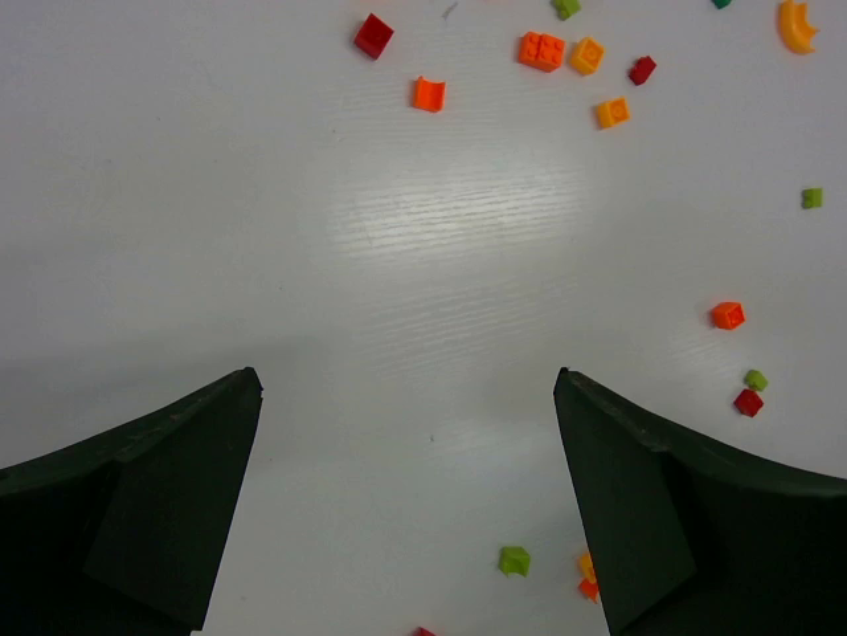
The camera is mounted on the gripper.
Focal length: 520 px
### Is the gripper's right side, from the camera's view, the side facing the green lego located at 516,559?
yes

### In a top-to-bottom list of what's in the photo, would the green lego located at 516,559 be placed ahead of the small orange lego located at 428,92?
no

